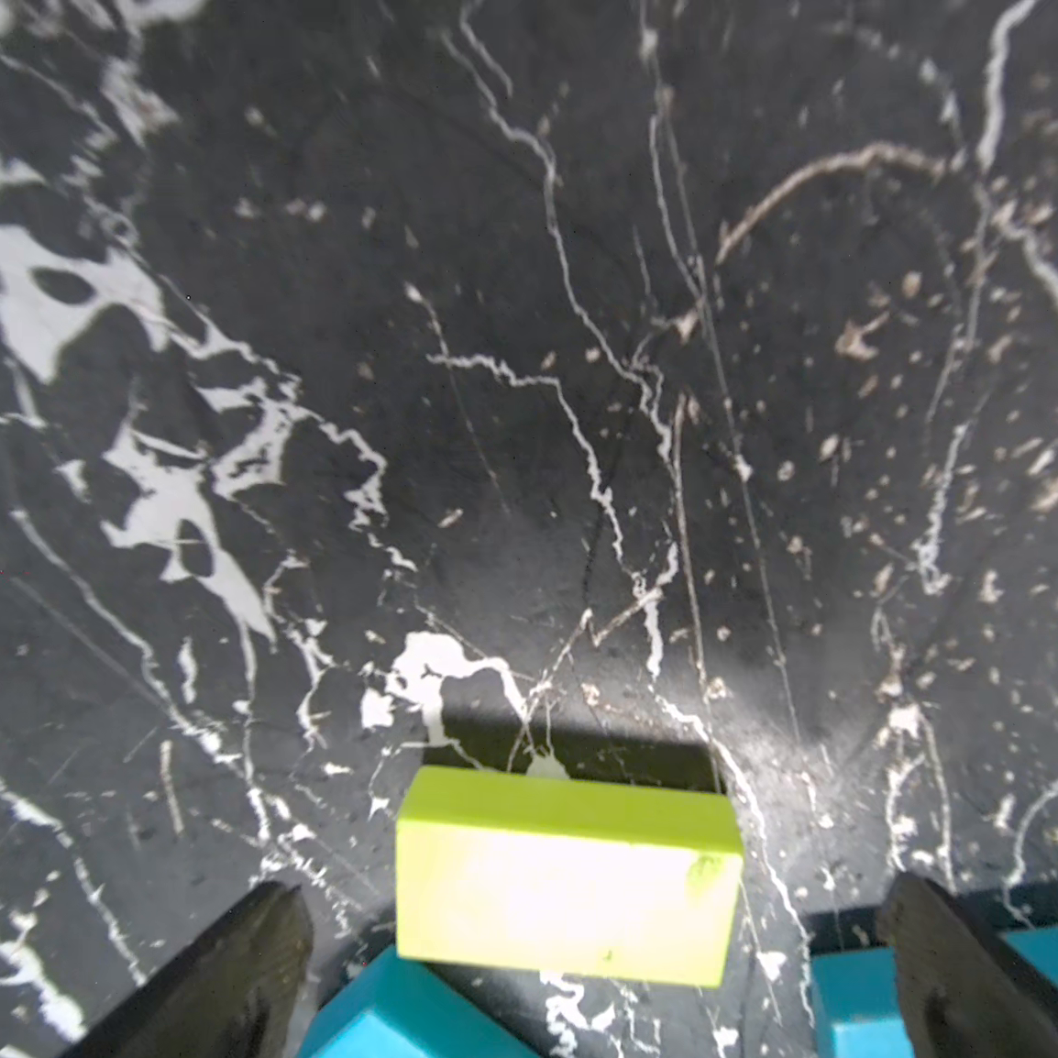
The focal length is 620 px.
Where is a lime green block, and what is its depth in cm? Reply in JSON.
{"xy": [573, 876], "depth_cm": 10.8}
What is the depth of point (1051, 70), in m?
0.085
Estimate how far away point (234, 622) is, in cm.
11.2
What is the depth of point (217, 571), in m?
0.109
